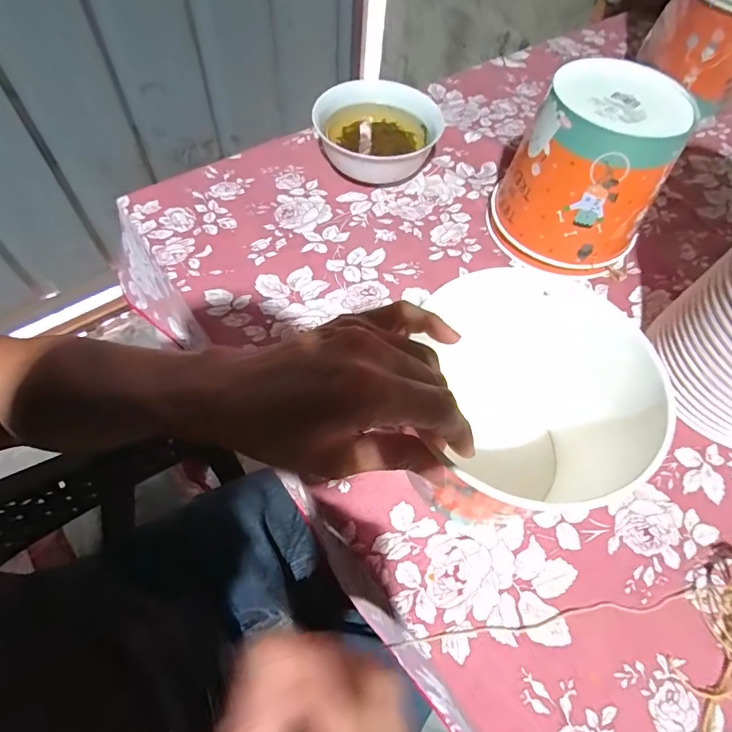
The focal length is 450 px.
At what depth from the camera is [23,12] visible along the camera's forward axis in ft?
3.33

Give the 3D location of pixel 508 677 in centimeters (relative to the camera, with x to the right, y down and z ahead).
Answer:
(9.7, 21.2, 30.8)

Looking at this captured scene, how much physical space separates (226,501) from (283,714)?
1.387 feet

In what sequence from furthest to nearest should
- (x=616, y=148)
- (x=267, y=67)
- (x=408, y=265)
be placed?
(x=267, y=67)
(x=408, y=265)
(x=616, y=148)

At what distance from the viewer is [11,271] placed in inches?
59.88

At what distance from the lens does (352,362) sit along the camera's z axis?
0.21 m

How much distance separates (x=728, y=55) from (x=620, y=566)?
2.212 feet

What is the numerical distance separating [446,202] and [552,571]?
1.339 ft

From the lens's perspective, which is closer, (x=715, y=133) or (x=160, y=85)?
(x=715, y=133)

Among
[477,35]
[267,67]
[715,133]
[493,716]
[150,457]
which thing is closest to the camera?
[493,716]

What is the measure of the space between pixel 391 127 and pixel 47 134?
1.34 meters

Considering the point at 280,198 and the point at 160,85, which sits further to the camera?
the point at 160,85

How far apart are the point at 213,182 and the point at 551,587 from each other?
0.54 metres

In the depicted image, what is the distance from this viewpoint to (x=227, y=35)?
1.18 meters

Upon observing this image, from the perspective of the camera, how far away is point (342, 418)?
213mm

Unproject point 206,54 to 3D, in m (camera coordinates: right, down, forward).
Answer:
(-0.431, -0.842, 1.224)

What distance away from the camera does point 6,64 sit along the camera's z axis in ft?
3.73

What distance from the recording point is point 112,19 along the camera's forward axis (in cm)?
108.6

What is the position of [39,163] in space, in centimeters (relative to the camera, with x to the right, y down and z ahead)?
(-98.4, -61.0, 136.5)

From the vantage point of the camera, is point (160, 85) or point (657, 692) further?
point (160, 85)

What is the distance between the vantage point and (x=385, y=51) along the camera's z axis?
1220 millimetres

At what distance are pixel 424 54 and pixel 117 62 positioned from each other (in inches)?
32.23

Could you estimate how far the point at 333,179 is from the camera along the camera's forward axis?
551mm
